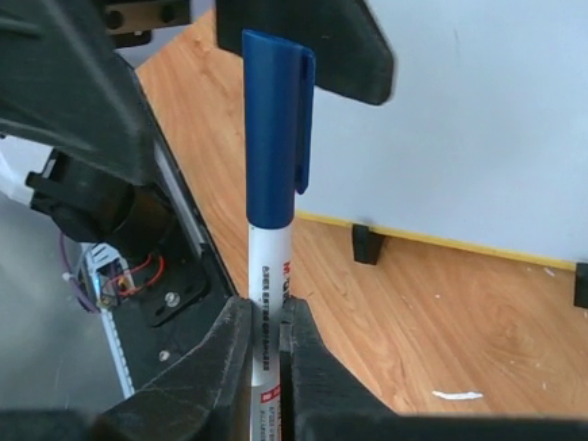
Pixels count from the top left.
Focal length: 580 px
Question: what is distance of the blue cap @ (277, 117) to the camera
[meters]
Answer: 0.118 meters

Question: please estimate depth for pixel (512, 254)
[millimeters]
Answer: 389 millimeters

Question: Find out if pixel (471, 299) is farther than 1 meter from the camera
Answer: No

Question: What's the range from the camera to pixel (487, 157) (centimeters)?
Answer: 36.8 centimeters

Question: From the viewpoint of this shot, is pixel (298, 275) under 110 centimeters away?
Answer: Yes

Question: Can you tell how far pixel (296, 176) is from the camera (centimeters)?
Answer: 12.9 centimeters

